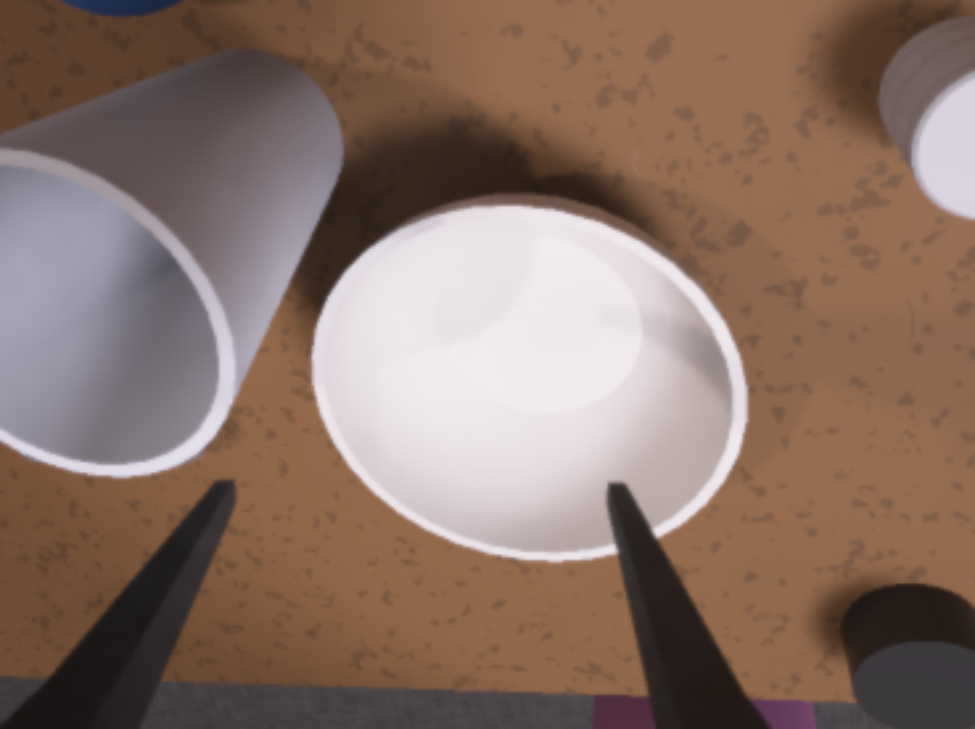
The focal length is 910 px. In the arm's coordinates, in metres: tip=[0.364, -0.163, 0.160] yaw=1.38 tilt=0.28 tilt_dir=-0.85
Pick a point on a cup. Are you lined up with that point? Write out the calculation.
Cup: at (91, 283)
Going straight down, the gripper lands at: (511, 220)
Gap right in the picture ≈ -0.094 m
Gap up in the picture ≈ -0.004 m
Picture right, in the arm's axes = (cos(yaw), sin(yaw)) = (cos(1.38), sin(1.38)) = (0.190, 0.982)
Picture up, in the arm's axes = (-sin(yaw), cos(yaw)) = (-0.982, 0.190)
Move = gap right · picture right + gap up · picture up = -0.094 · (0.190, 0.982) + (-0.004) · (-0.982, 0.190) = (-0.014, -0.093) m
New position = tip + move = (0.364, -0.163) + (-0.014, -0.093) = (0.350, -0.256) m
Distance to move = √((-0.014)² + (-0.093)²) = 0.094 m
Lined up (within 0.02 m)? 0.094 ≥ 0.02, so no
